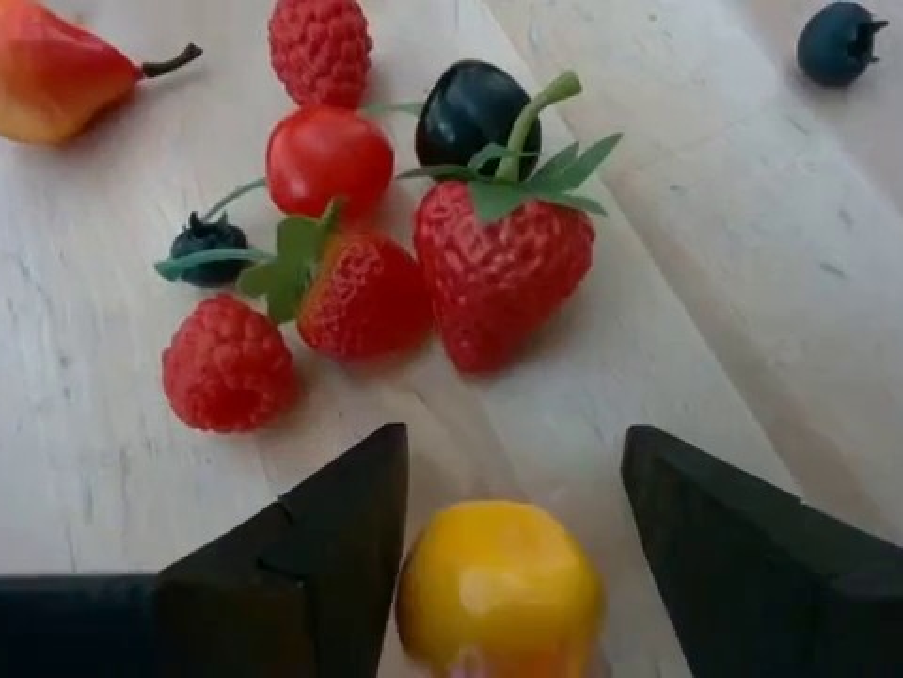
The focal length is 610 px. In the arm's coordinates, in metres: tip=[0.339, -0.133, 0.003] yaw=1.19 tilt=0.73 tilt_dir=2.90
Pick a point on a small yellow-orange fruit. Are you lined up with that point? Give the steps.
Small yellow-orange fruit: at (497, 584)
Going straight down, the gripper lands at: (520, 451)
Offset right in the picture: about -0.003 m
Offset up in the picture: about -0.023 m
Picture right, in the arm's axes = (cos(yaw), sin(yaw)) = (cos(1.19), sin(1.19)) = (0.372, 0.928)
Picture up, in the arm's axes = (-sin(yaw), cos(yaw)) = (-0.928, 0.372)
Move = offset right * picture right + offset up * picture up = -0.003 * (0.372, 0.928) + (-0.023) * (-0.928, 0.372) = (0.020, -0.011) m
Target = tip + move = (0.339, -0.133) + (0.020, -0.011) = (0.359, -0.144) m
Length of the move = sqrt(0.020^2 + (-0.011)^2) = 0.023 m
Lined up (within 0.02 m)? 0.023 >= 0.02, so no
